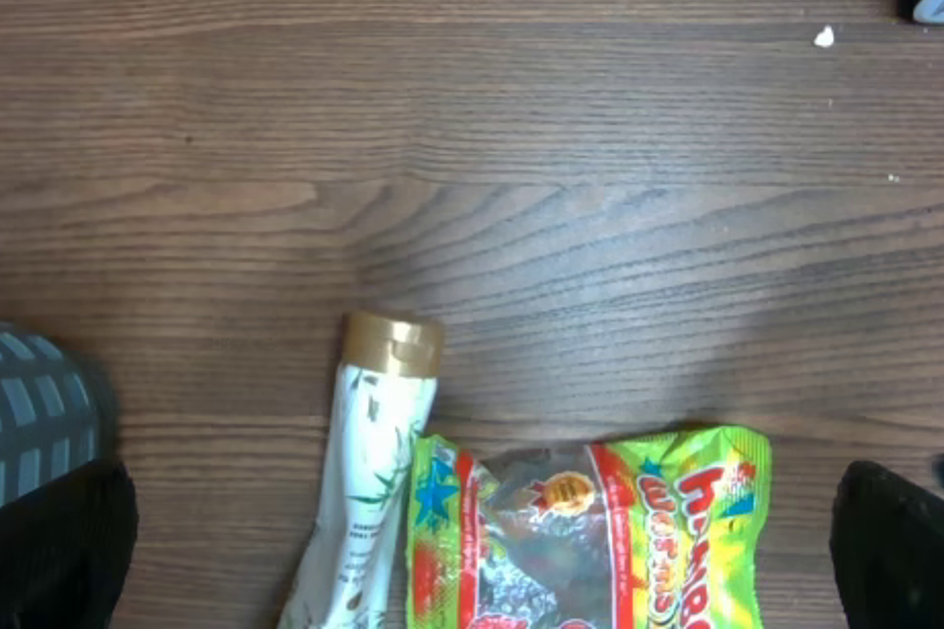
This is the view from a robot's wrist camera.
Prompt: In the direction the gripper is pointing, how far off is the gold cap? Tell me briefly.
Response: Close to 18.5 cm.

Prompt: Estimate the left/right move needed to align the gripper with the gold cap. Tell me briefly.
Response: 3.7 cm left, roughly.

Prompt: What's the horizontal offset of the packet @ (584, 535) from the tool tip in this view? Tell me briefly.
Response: 5.0 cm right.

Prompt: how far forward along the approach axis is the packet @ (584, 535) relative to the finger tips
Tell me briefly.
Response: Roughly 14.8 cm.

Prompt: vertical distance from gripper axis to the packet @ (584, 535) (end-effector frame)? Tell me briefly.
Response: Move 17.5 cm down.

